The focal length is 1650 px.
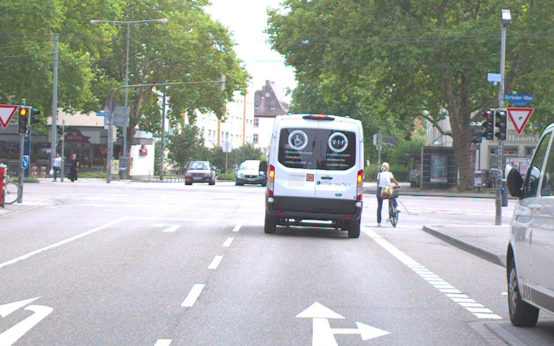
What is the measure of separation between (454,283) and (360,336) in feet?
23.5

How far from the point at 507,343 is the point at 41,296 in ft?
19.9

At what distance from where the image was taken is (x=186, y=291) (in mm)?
18993

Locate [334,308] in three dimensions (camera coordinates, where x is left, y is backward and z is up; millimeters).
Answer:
(-609, -17277, -1414)

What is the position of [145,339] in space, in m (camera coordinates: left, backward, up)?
(1.11, -13.93, -1.40)

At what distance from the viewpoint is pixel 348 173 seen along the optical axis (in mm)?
33698

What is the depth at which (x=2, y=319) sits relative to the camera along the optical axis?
15494mm

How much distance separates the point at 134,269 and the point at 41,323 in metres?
7.45

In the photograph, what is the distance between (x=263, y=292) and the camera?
19160 millimetres

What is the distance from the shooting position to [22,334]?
46.8 ft

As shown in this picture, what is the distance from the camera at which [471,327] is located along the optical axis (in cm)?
1553

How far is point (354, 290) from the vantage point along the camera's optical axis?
65.5ft

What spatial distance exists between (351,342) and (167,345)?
162 cm

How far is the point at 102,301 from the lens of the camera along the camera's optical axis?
57.6 feet

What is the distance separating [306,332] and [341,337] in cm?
51

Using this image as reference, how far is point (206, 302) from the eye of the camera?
17587 millimetres

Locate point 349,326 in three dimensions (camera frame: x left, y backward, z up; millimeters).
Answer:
(-677, -15347, -1424)
